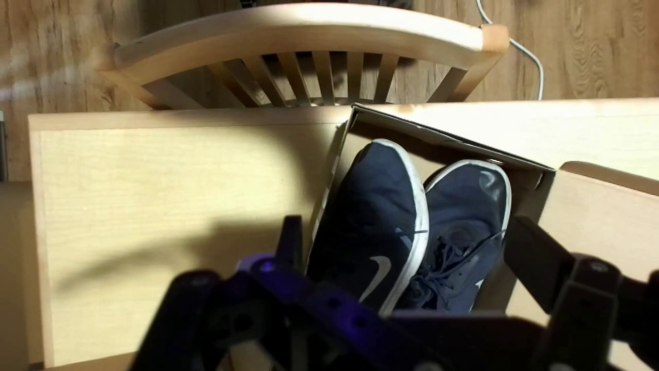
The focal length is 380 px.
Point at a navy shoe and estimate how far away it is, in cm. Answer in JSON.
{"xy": [367, 253], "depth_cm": 43.1}
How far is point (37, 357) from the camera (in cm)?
63.8
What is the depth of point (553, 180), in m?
0.396
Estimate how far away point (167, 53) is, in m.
0.425
